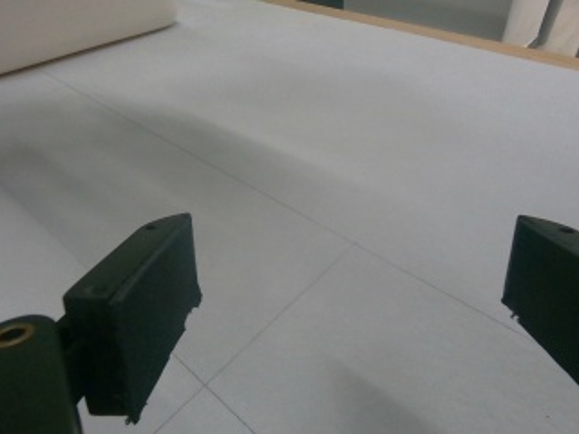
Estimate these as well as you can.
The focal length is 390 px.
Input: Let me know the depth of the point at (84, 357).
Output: 2.7 inches
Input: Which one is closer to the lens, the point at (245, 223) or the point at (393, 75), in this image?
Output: The point at (245, 223)
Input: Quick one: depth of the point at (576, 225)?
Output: 7.6 inches
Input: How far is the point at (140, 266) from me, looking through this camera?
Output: 3.0 inches
